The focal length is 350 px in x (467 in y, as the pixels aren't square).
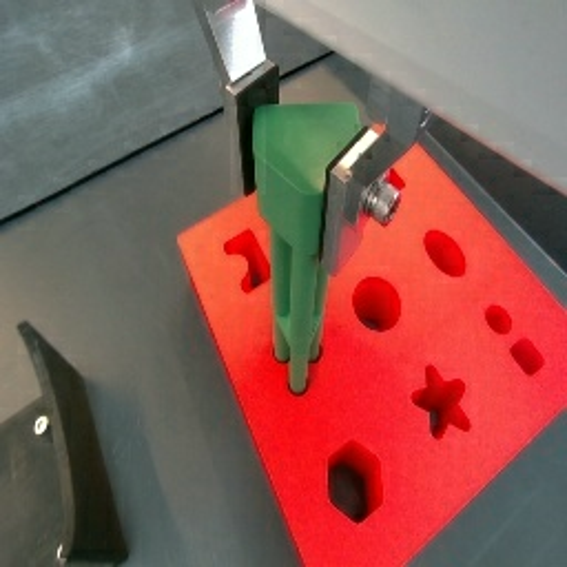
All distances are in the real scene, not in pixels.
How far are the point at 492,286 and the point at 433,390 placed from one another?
78mm

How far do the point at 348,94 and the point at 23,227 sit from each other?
1.267ft

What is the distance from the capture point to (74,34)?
0.365m

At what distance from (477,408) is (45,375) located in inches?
11.10

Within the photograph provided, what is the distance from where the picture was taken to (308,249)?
0.134m

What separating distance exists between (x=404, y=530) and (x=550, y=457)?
14.5cm

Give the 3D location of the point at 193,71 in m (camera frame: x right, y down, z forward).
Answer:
(-0.099, -0.188, 0.408)

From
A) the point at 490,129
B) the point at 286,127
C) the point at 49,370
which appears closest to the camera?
the point at 490,129

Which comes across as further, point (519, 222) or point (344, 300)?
point (519, 222)

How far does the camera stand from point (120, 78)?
0.382 m

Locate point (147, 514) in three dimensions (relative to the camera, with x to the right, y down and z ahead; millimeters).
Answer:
(-93, 124, 245)

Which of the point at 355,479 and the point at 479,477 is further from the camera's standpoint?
the point at 355,479

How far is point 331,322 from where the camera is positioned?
24.9cm

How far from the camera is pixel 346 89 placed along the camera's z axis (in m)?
0.436

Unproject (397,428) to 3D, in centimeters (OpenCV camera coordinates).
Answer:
(7.6, 6.9, 21.7)

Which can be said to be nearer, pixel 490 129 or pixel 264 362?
pixel 490 129

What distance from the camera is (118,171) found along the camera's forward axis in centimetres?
38.6

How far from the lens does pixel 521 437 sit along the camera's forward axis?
214 mm

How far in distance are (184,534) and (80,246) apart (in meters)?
0.231

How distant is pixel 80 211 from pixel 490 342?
1.272 feet

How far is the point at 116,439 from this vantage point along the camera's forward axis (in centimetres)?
26.7

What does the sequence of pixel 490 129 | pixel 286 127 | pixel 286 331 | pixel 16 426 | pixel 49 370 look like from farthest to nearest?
pixel 16 426
pixel 49 370
pixel 286 331
pixel 286 127
pixel 490 129

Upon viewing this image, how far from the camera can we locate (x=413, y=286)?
0.260 metres
